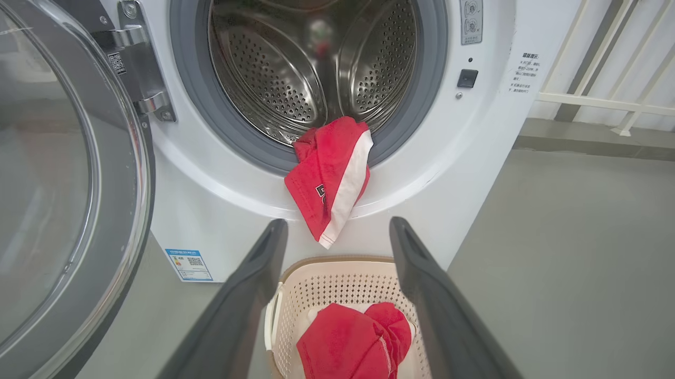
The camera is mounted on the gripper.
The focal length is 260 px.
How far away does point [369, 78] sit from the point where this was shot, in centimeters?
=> The camera is 63.5 cm from point [369, 78].
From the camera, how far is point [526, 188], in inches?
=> I'd estimate 39.5 in.
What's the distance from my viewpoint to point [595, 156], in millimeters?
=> 1257 mm, roughly.
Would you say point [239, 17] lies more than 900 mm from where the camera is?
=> No.
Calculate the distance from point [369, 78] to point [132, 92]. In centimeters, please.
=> My estimate is 50.7 cm.
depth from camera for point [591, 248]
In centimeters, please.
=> Approximately 75.8 cm.
